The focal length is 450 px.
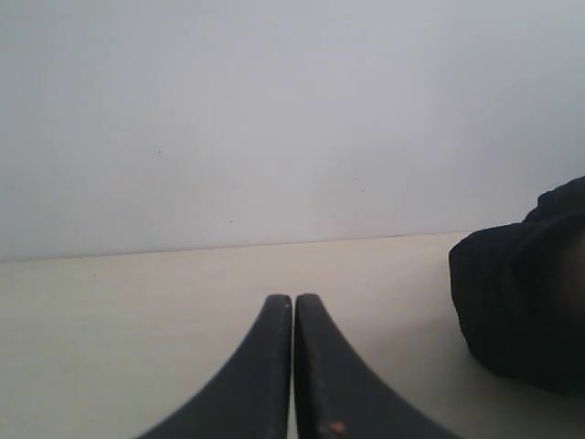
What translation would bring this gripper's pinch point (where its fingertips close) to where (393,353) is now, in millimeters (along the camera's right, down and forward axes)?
(102, 120, 339)

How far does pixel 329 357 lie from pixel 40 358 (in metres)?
0.51

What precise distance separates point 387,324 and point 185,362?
221mm

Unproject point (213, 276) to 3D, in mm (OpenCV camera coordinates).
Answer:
(-109, 105, 633)

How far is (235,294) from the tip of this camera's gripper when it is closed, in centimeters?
47.7

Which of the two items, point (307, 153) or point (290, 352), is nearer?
point (290, 352)

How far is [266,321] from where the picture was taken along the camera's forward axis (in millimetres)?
99

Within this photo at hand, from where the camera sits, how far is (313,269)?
632mm

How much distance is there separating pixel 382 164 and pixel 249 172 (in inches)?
7.83

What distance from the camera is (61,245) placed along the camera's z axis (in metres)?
0.73

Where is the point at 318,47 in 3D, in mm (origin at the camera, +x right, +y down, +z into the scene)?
(37, -209, 612)

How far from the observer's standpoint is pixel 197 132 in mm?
658

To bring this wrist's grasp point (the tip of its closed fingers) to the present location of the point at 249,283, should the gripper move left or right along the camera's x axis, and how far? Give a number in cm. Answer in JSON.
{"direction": "left", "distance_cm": 5.7}

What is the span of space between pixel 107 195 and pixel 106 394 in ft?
1.13

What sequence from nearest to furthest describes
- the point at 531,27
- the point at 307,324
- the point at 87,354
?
the point at 307,324, the point at 87,354, the point at 531,27

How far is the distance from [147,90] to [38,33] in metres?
0.15

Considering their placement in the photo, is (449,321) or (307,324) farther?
(449,321)

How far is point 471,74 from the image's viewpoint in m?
0.62

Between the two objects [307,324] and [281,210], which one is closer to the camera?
[307,324]

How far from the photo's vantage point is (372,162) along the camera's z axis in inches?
26.44

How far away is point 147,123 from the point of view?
65.4 cm

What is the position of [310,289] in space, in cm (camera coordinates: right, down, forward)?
(2.5, 11.4, 58.3)

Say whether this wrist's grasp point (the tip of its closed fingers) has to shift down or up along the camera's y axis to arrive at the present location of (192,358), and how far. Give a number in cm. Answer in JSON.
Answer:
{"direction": "down", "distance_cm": 12.9}

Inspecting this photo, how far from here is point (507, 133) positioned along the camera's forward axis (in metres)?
0.65

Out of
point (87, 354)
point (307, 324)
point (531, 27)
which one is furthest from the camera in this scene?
point (531, 27)

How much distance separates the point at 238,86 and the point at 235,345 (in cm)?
34.9

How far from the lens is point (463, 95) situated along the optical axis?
2.081ft
